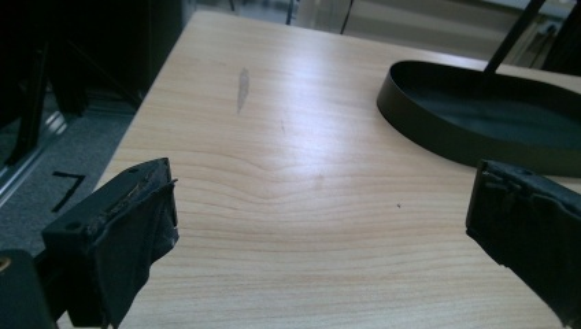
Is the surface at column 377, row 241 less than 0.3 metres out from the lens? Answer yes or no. yes
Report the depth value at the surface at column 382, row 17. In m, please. 1.059 metres
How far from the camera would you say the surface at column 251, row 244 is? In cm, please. 13.9 centimetres
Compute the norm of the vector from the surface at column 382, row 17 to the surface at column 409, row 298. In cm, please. 113.2 centimetres
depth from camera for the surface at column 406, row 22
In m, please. 1.079 metres
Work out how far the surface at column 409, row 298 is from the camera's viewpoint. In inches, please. 5.3 inches
